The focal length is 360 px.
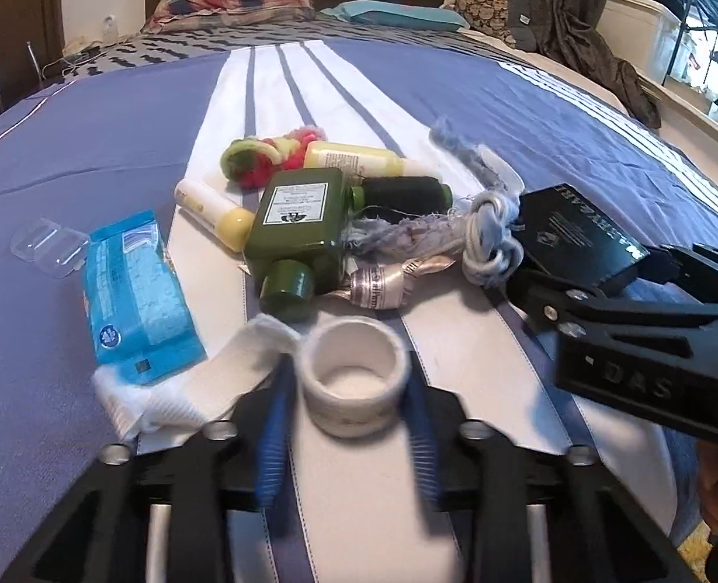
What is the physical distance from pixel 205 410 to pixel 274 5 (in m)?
1.433

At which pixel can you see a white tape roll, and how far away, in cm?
(351,379), 12.3 cm

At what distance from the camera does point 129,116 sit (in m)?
0.308

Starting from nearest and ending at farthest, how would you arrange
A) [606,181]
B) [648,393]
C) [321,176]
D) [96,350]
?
[648,393] < [96,350] < [321,176] < [606,181]

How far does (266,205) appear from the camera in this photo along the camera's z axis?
15.5cm

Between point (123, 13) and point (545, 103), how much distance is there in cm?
187.9

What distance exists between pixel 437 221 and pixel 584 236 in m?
0.070

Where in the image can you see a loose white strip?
(208, 382)

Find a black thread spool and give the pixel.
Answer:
(407,195)

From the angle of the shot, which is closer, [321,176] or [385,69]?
[321,176]

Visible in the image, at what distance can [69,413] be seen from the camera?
0.323ft

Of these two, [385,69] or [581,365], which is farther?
[385,69]

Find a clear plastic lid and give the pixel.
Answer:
(45, 247)

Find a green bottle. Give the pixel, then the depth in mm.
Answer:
[296, 230], 143 mm

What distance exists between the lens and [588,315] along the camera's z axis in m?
0.103

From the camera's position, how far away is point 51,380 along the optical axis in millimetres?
105

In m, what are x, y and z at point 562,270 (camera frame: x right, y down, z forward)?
(0.083, -0.008, 0.129)

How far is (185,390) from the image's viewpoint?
0.115 meters

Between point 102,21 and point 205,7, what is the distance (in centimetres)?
76.7

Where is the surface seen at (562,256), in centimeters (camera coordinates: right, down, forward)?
(8.6, -1.4, 13.4)

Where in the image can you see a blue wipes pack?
(135, 288)

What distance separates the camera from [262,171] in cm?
20.1

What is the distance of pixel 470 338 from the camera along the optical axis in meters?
0.138
